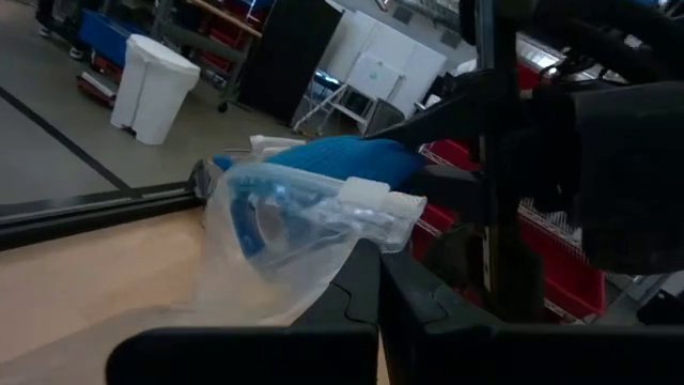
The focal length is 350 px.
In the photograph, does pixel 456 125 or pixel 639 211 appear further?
pixel 456 125

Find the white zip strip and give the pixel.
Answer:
[364,194]

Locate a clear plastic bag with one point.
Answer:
(277,235)

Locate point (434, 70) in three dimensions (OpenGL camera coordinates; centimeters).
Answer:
(117.7, 164.1, -451.0)

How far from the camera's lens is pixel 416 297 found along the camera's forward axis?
68 millimetres

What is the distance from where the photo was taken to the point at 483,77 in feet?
0.535

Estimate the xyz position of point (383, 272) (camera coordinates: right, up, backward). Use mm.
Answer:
(9, -18, -83)

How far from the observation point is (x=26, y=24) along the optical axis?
3.189 m

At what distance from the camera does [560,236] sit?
5.838 ft

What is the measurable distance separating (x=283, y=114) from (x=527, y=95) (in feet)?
15.678

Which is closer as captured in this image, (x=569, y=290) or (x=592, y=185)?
(x=592, y=185)

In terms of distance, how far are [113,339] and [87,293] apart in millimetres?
57

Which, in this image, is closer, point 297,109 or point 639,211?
point 639,211

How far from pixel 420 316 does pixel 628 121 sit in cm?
10.2

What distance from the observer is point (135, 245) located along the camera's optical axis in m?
0.390

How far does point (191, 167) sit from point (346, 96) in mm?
2997

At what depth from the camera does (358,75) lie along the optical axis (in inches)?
189.00

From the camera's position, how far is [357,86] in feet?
15.810

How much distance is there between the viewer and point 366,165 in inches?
6.32
